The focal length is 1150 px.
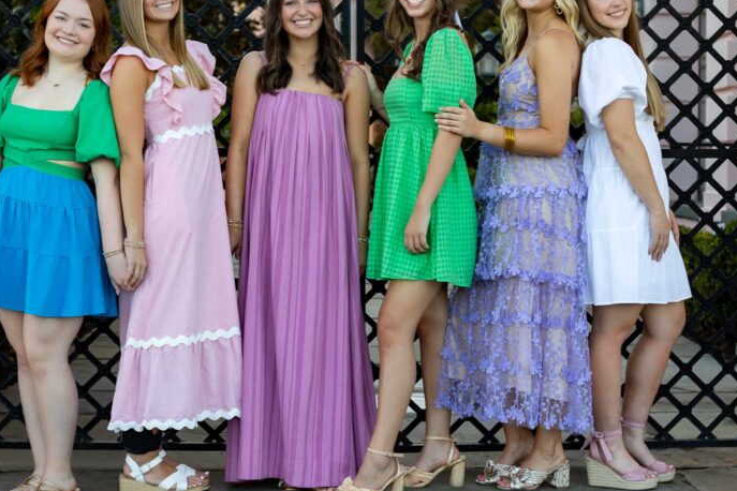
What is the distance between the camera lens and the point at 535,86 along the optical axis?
4.44m

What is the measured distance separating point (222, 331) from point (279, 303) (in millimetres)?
246

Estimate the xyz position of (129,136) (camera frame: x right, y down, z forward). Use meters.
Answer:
(-0.89, -0.41, 4.26)

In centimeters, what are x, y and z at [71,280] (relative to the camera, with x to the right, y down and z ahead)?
(-110, 13, 424)

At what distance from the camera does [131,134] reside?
4268 mm

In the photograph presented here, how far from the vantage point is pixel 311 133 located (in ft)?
14.6

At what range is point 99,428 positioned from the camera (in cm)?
598

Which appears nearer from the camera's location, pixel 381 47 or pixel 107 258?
pixel 107 258

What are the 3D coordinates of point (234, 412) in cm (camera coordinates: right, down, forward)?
(-52, 65, 448)

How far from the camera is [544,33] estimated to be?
174 inches

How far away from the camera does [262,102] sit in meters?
4.51

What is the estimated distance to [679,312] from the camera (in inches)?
184

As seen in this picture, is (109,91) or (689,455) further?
(689,455)

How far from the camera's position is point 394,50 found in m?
4.63

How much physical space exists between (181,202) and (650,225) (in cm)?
180

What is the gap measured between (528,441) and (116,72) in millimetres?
2234

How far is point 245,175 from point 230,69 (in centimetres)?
66

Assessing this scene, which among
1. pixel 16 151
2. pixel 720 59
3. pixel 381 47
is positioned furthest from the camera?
pixel 381 47

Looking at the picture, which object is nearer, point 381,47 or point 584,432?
point 584,432

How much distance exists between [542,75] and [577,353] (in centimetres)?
107

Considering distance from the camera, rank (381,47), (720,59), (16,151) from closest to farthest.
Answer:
1. (16,151)
2. (720,59)
3. (381,47)

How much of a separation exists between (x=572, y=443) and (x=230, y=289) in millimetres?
1750

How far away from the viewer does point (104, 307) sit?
432cm
